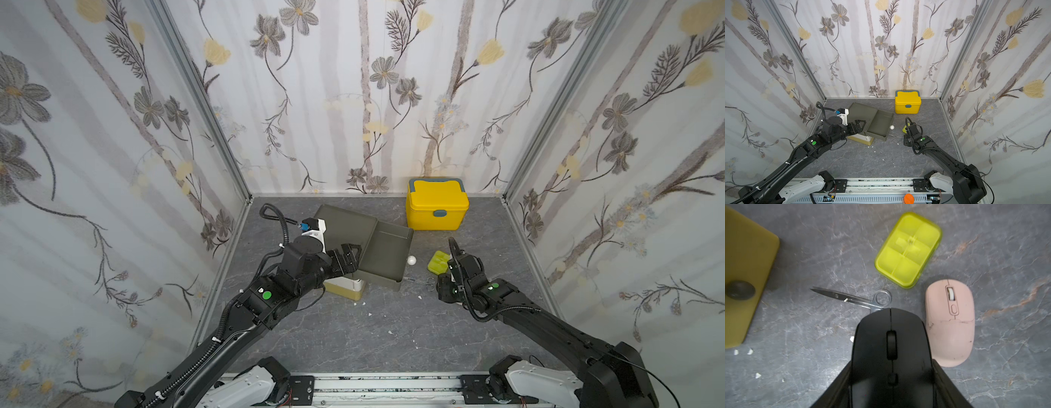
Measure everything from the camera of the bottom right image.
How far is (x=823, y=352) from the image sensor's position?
186 millimetres

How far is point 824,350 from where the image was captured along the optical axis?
0.186m

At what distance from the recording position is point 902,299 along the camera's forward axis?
181 mm

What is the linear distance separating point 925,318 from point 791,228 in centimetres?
29.1

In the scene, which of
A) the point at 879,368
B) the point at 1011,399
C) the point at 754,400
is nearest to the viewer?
the point at 879,368

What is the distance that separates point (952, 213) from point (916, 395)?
232 millimetres

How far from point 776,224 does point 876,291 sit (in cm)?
24.2

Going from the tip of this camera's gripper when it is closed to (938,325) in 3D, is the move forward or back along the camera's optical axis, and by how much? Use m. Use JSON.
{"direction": "forward", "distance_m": 0.044}

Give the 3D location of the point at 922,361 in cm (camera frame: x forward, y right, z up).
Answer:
(7.8, 2.2, -3.7)

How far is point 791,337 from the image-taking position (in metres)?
0.195

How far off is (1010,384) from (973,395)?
4.9 cm

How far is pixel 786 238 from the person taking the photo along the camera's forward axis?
21.8 centimetres

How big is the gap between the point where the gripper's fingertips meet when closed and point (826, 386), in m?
0.149

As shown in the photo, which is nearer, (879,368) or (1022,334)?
(879,368)

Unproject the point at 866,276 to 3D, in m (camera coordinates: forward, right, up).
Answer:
(0.191, -0.039, 0.042)

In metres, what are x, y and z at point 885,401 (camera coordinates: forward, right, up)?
(0.070, -0.003, -0.056)

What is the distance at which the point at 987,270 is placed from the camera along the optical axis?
0.556 feet

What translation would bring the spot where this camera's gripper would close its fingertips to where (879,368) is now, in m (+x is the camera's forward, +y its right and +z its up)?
(-0.020, -0.007, 0.010)

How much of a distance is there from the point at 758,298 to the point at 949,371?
1.111ft

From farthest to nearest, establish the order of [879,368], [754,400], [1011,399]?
[754,400]
[1011,399]
[879,368]

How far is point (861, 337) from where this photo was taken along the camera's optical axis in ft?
0.267

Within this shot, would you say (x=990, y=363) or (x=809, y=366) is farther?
(x=809, y=366)

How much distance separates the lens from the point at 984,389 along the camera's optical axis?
15.6 centimetres

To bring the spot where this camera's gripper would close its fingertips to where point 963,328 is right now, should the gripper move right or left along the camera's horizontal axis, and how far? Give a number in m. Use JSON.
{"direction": "right", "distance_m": 0.085}

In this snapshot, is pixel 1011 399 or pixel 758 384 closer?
pixel 1011 399

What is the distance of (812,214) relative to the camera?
21.6cm
